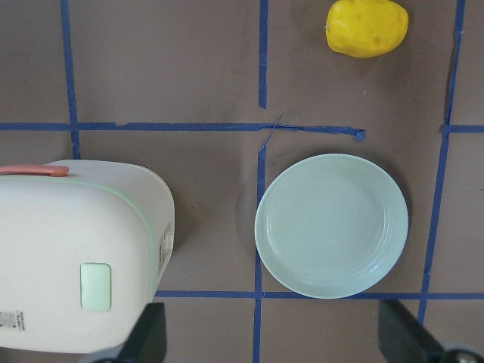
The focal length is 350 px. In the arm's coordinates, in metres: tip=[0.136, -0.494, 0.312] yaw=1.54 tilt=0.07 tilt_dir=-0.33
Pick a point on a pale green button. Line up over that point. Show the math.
Pale green button: pixel (94, 274)
Going straight down, the gripper lands at: (257, 188)
Gap right in the picture ~ -0.143 m
Gap up in the picture ~ -0.039 m
Picture right, in the arm's axes = (cos(yaw), sin(yaw)) = (cos(1.54), sin(1.54)) = (0.031, 1.000)
Picture up, in the arm's axes = (-sin(yaw), cos(yaw)) = (-1.000, 0.031)
Move = gap right * picture right + gap up * picture up = -0.143 * (0.031, 1.000) + (-0.039) * (-1.000, 0.031) = (0.035, -0.144) m
New position = tip + move = (0.136, -0.494) + (0.035, -0.144) = (0.171, -0.638) m
Distance to move = sqrt(0.035**2 + (-0.144)**2) = 0.148 m
Already lined up (within 0.02 m)? 0.148 >= 0.02, so no
